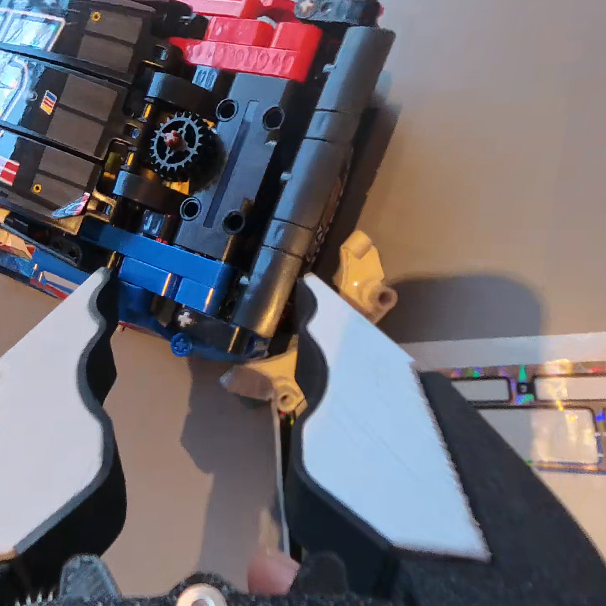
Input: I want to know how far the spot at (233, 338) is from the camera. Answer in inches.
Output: about 5.4 inches
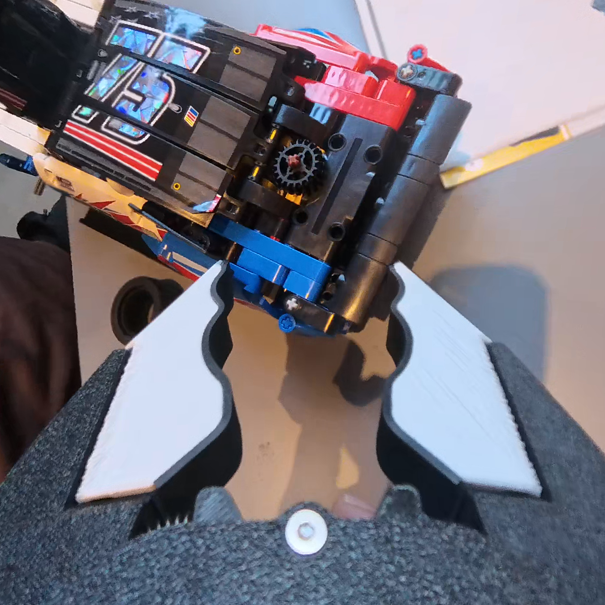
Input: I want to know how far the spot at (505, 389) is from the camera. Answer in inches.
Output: about 3.1 inches
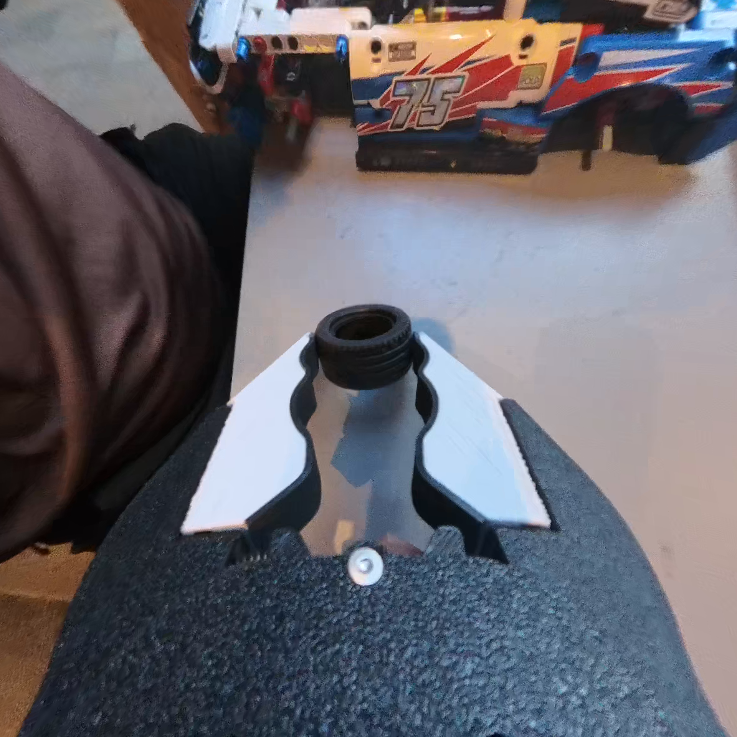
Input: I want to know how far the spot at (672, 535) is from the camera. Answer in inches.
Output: about 5.3 inches
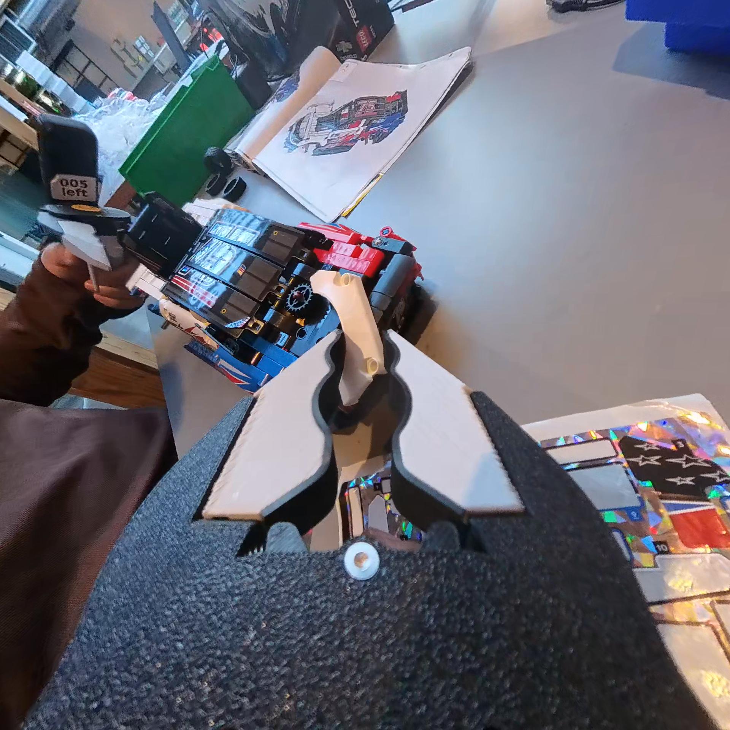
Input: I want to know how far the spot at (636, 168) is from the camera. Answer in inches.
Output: about 6.3 inches
